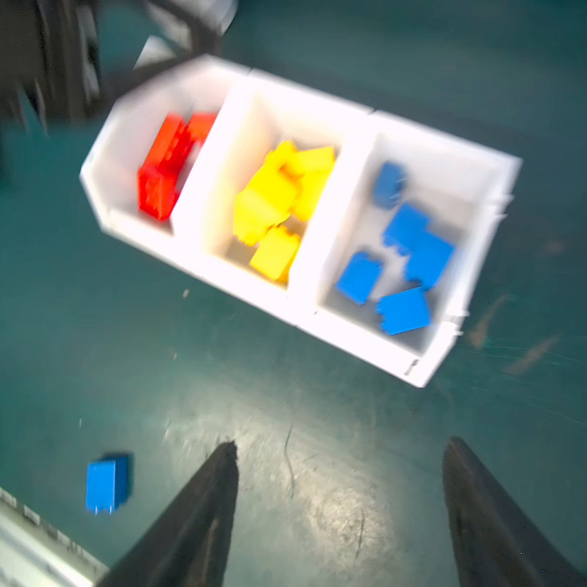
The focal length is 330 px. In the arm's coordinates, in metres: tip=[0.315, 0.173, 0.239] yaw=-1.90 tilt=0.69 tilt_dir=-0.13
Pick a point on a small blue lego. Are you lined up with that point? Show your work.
Small blue lego: at (361, 274)
Spot straight below the gripper: (368, 381)
Offset right in the image: about -0.003 m
Offset up in the image: about 0.094 m
Image right, in the arm's axes = (cos(yaw), sin(yaw)) = (cos(-1.90), sin(-1.90)) = (-0.323, -0.946)
Image up, in the arm's axes = (-sin(yaw), cos(yaw)) = (0.946, -0.323)
Move = offset right * image right + offset up * image up = -0.003 * (-0.323, -0.946) + 0.094 * (0.946, -0.323) = (0.090, -0.028) m
Target = tip + move = (0.315, 0.173) + (0.090, -0.028) = (0.405, 0.145) m
Length of the move = sqrt(0.090^2 + (-0.028)^2) = 0.094 m
Lined up (within 0.02 m)? 0.094 >= 0.02, so no
